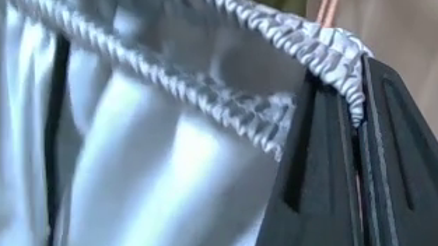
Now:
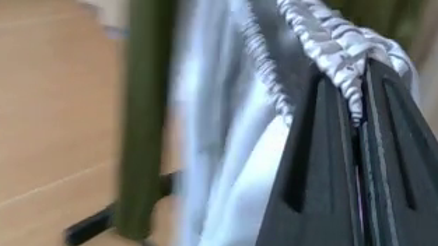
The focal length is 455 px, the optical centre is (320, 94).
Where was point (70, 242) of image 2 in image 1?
out of view
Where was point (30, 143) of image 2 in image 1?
out of view
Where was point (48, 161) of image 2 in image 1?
out of view
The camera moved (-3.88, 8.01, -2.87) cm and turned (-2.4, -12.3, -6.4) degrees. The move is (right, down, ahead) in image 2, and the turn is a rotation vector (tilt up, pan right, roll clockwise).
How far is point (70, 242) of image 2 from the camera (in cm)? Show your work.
Match in image 1: out of view, so can't triangulate
Estimated depth ≈ 99.8 cm
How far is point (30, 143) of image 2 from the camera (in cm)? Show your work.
Match in image 1: out of view, so can't triangulate
Estimated depth ≈ 115.9 cm
